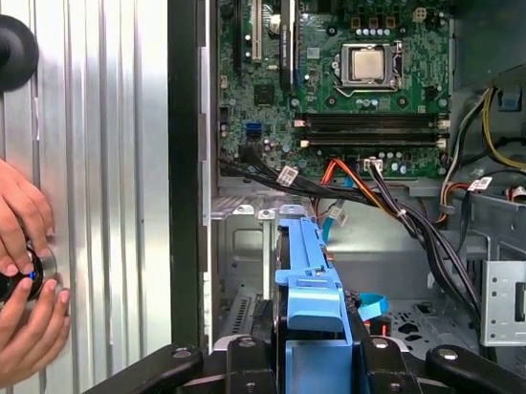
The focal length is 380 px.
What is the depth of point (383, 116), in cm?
39.7
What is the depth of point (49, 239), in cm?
43.2
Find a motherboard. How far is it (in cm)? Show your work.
Pixel: (335, 37)
Edges: (219, 59), (449, 61)
Span in pixels = √((449 − 219)² + (61 − 59)²) = 230 px
Physical span ≈ 24.3 cm
Depth = focal length × physical span ÷ span in pixels = 380 × 24.3 ÷ 230 = 40.1 cm
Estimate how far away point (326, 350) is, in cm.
11.3
